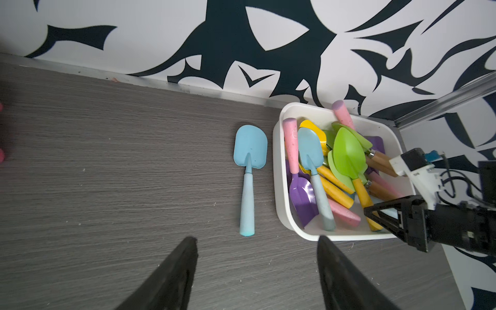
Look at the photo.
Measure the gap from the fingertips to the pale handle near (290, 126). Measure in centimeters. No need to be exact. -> 25 centimeters away.
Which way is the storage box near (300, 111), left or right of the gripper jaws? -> Right, I think.
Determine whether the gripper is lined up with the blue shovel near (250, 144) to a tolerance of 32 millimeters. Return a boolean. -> False
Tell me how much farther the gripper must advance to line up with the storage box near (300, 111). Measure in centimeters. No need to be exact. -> The storage box near (300, 111): 31 centimeters.
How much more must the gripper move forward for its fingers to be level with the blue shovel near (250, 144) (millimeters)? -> Roughly 270 millimeters ahead of the tips.
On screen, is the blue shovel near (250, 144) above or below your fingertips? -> The blue shovel near (250, 144) appears above the fingertips in the picture.
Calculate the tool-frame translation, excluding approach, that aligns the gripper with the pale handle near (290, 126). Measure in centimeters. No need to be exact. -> You'd move 7 centimeters to the right and 2 centimeters down.
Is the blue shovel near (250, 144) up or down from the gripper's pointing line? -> Move the gripper down.
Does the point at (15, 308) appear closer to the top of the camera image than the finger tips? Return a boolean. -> False.
